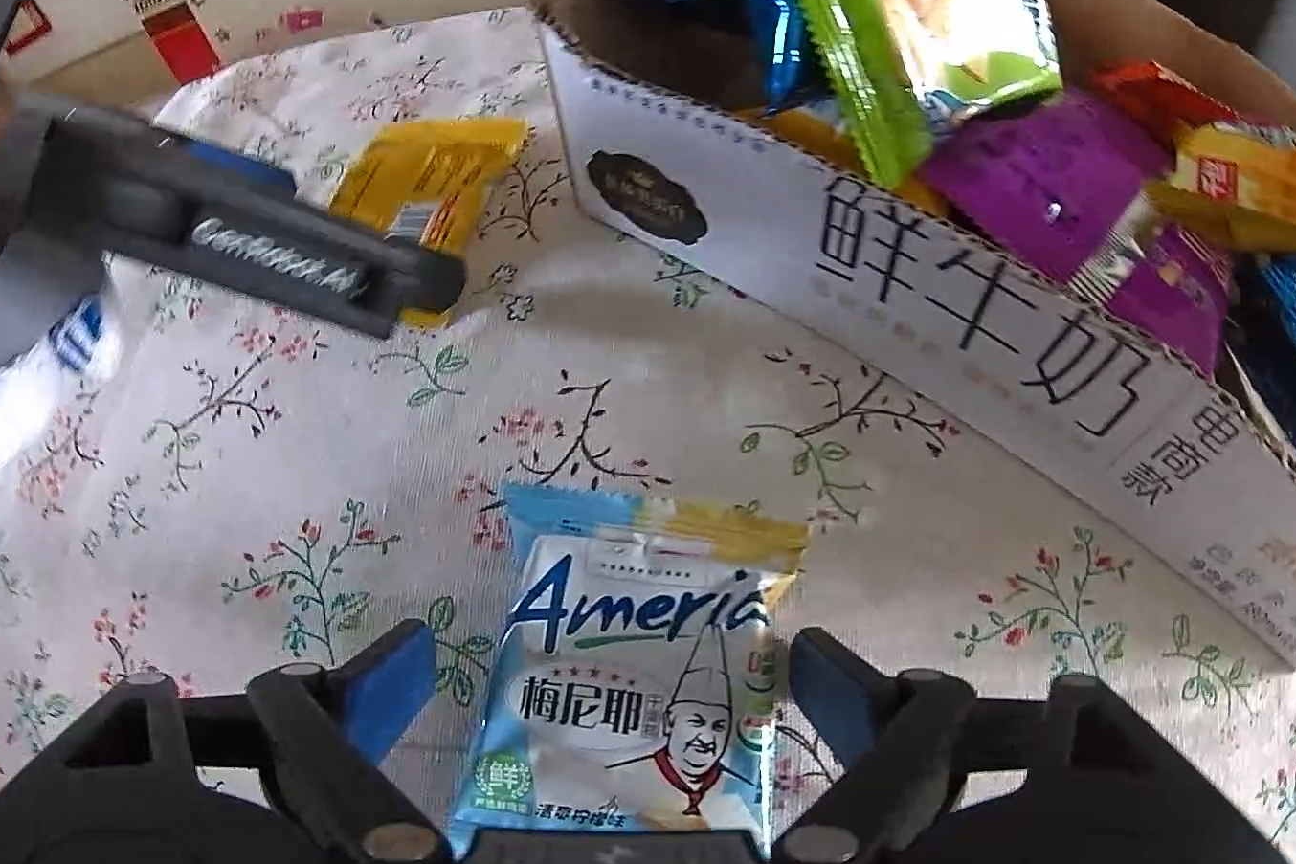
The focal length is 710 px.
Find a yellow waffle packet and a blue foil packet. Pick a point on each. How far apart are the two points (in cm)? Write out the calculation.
Yellow waffle packet: pixel (419, 182), depth ≈ 22.5 cm
Blue foil packet: pixel (636, 678), depth ≈ 13.0 cm
Gap in the image plane ≈ 15.5 cm
Depth gap = 22.5 − 13.0 = 9.5 cm
Total distance = √(gap in the image plane² + depth gap²) = √(15.5² + 9.5²) = 18.2 cm
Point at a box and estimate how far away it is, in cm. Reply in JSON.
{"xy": [1078, 393], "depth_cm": 13.4}
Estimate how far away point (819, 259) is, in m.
0.166
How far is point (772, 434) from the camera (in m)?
0.182
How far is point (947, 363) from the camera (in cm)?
16.2
